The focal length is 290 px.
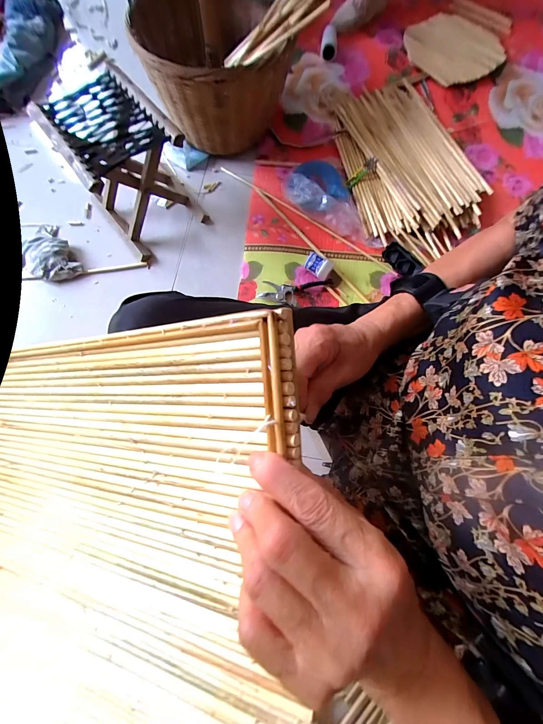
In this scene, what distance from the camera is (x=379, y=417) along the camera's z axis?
284 millimetres

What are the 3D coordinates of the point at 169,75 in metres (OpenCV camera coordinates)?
(-0.220, -0.617, 0.633)

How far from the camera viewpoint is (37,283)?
0.790m

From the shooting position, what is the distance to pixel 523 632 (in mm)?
159

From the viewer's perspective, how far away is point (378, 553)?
0.141m

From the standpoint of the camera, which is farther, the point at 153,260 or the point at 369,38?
the point at 369,38

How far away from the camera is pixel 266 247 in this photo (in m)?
0.793

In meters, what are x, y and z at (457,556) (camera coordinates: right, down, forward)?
(0.120, 0.125, 0.190)

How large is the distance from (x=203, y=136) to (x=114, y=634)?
971 mm

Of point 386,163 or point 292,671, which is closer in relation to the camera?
point 292,671

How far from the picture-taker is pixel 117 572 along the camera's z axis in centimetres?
24.2

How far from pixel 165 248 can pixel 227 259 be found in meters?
0.172

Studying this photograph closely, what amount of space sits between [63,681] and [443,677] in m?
0.305

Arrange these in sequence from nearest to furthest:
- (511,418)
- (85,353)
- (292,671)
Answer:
1. (292,671)
2. (511,418)
3. (85,353)

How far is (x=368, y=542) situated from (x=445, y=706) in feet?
0.342

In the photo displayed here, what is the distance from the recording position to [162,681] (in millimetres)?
212

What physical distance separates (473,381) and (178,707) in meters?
0.296

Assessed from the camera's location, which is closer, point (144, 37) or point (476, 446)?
point (476, 446)

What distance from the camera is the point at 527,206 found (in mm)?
282

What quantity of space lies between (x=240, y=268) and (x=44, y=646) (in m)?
0.752

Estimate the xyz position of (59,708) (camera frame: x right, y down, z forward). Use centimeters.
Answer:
(-18.2, 29.8, 25.3)

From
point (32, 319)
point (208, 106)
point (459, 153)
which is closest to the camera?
point (208, 106)

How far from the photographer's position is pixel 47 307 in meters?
0.786
